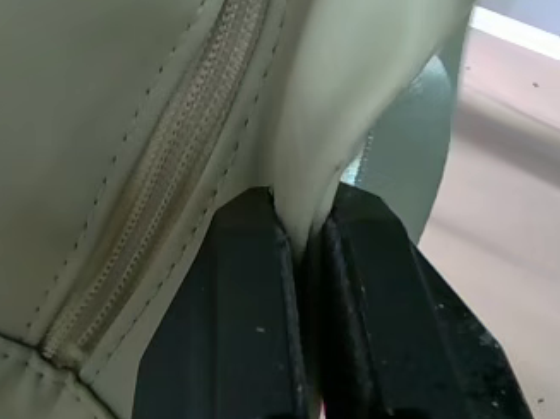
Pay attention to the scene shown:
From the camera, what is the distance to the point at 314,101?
0.090 meters

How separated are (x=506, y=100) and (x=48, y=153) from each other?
0.494 m

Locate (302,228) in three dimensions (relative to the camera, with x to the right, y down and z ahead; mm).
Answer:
(3, 2, 84)

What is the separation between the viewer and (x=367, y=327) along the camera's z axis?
0.213 ft

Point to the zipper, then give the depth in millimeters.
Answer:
(182,144), 101 millimeters

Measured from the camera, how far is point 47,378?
0.367 ft

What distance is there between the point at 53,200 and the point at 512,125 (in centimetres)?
44.5

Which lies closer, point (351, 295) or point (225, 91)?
point (351, 295)

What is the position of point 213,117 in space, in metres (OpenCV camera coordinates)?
(-0.010, -0.014, 0.100)

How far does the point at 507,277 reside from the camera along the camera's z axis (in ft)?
1.078

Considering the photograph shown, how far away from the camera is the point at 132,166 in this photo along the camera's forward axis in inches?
4.10

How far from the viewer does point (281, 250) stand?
0.072 m

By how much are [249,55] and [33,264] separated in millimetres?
50

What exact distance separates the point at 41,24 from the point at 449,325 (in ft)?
0.243

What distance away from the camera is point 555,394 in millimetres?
272

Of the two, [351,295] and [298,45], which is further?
[298,45]

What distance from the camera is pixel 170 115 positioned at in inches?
4.01
